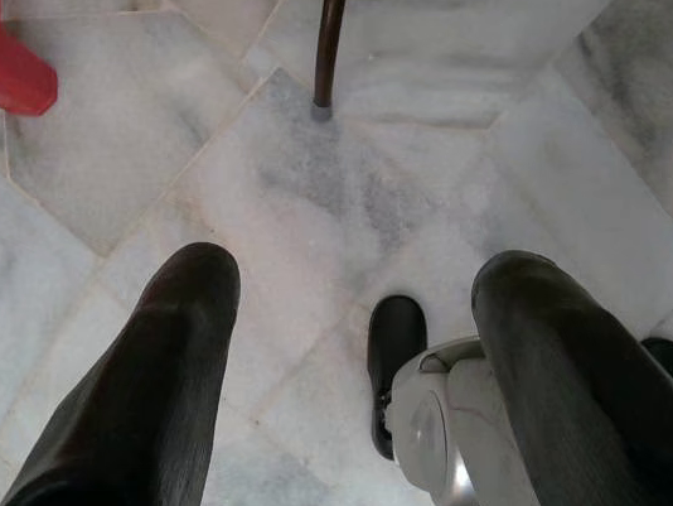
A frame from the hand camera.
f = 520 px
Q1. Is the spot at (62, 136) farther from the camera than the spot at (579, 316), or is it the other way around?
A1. spot at (62, 136)

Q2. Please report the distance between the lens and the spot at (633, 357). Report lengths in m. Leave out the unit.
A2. 0.069

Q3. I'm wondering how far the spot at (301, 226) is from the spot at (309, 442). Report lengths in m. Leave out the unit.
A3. 0.270

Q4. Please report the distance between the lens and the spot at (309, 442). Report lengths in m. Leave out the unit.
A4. 0.632

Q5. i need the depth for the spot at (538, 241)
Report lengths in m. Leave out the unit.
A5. 0.633

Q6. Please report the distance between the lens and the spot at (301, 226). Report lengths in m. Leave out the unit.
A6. 0.641

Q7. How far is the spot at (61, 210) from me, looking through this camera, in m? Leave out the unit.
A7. 0.652

